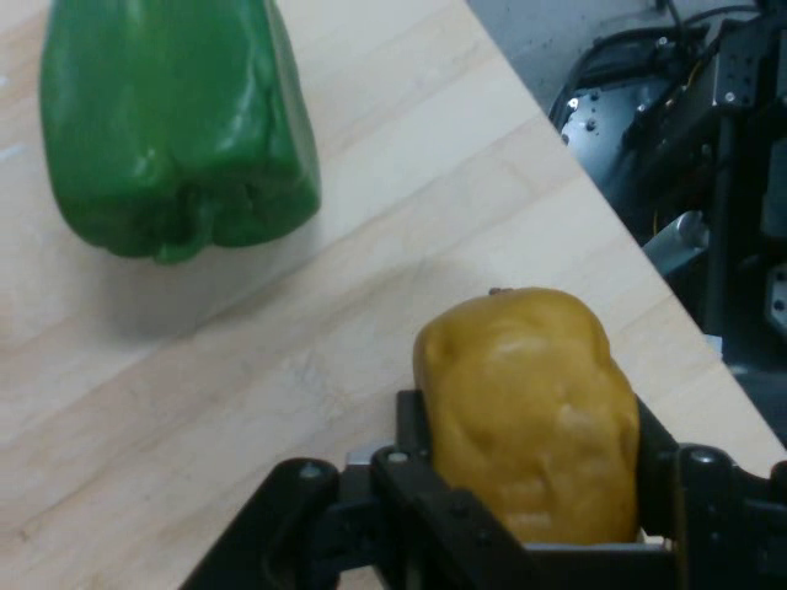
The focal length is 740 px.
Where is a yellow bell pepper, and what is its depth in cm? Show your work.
Position in the image: (534, 418)
Endpoints: (431, 429), (635, 409)
Apparent span = √((635 - 431)² + (429 - 409)²) = 205 px
True span ≈ 4.3 cm
Distance = focal length × true span / apparent span = 740 × 4.3 / 205 = 15.5 cm
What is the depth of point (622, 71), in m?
0.70
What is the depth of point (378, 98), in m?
0.25
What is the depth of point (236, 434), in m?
0.23
